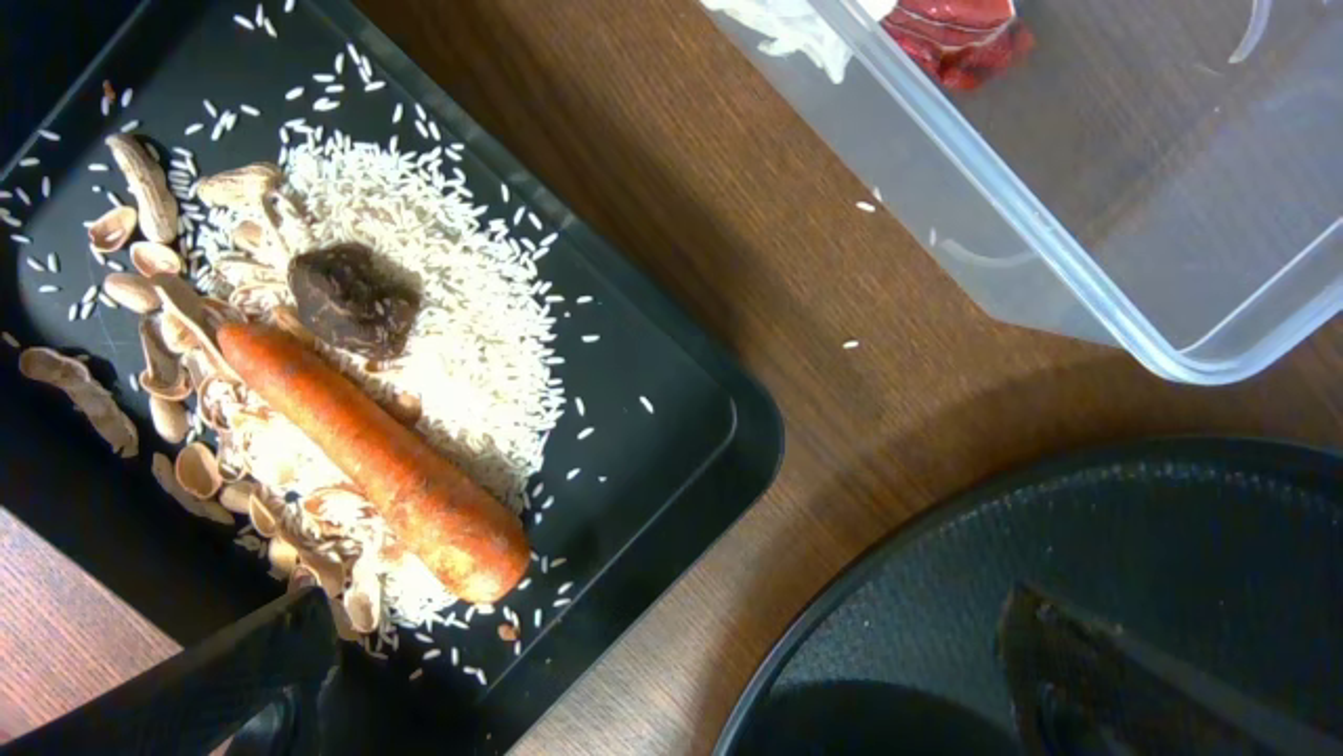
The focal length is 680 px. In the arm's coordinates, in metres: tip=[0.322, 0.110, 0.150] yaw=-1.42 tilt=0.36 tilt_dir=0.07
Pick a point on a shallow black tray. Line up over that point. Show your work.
Shallow black tray: at (693, 400)
Going straight down, the gripper lands at: (659, 432)
Offset right in the picture ≈ 0.012 m
Offset up in the picture ≈ 0.012 m
Picture right, in the arm's axes = (cos(yaw), sin(yaw)) = (cos(-1.42), sin(-1.42)) = (0.150, -0.989)
Picture up, in the arm's axes = (-sin(yaw), cos(yaw)) = (0.989, 0.150)
Move = offset right × picture right + offset up × picture up = 0.012 × (0.150, -0.989) + 0.012 × (0.989, 0.150) = (0.014, -0.010) m
New position = tip + move = (0.322, 0.110) + (0.014, -0.010) = (0.336, 0.100) m
Length of the move = √(0.014² + (-0.010)²) = 0.017 m
Already lined up (within 0.02 m)? 0.017 < 0.02, so yes
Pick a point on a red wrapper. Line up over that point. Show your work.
Red wrapper: at (955, 32)
Going straight down, the gripper lands at: (659, 432)
Offset right in the picture ≈ 0.097 m
Offset up in the picture ≈ 0.138 m
Picture right, in the arm's axes = (cos(yaw), sin(yaw)) = (cos(-1.42), sin(-1.42)) = (0.150, -0.989)
Picture up, in the arm's axes = (-sin(yaw), cos(yaw)) = (0.989, 0.150)
Move = offset right × picture right + offset up × picture up = 0.097 × (0.150, -0.989) + 0.138 × (0.989, 0.150) = (0.151, -0.075) m
New position = tip + move = (0.322, 0.110) + (0.151, -0.075) = (0.473, 0.035) m
Length of the move = √(0.151² + (-0.075)²) = 0.169 m
Already lined up (within 0.02 m)? 0.169 ≥ 0.02, so no
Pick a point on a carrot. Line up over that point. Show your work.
Carrot: at (370, 454)
Going straight down, the gripper lands at: (659, 432)
Offset right in the picture ≈ -0.096 m
Offset up in the picture ≈ -0.004 m
Picture right, in the arm's axes = (cos(yaw), sin(yaw)) = (cos(-1.42), sin(-1.42)) = (0.150, -0.989)
Picture up, in the arm's axes = (-sin(yaw), cos(yaw)) = (0.989, 0.150)
Move = offset right × picture right + offset up × picture up = -0.096 × (0.150, -0.989) + (-0.004) × (0.989, 0.150) = (-0.018, 0.094) m
New position = tip + move = (0.322, 0.110) + (-0.018, 0.094) = (0.304, 0.204) m
Length of the move = √((-0.018)² + 0.094²) = 0.096 m
Already lined up (within 0.02 m)? 0.096 ≥ 0.02, so no
